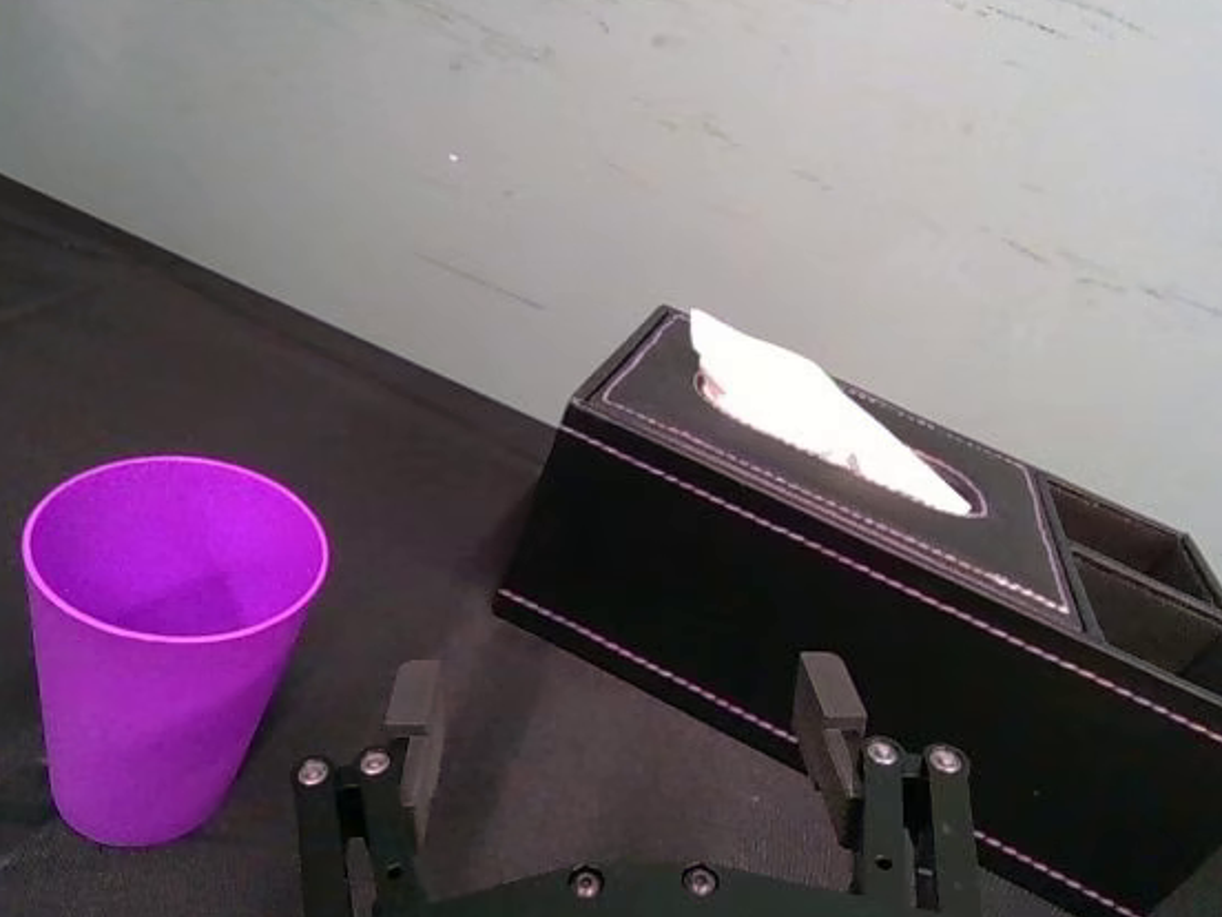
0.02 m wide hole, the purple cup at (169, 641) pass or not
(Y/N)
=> N
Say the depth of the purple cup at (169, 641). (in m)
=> About 0.17 m
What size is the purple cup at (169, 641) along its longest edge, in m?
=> About 0.09 m
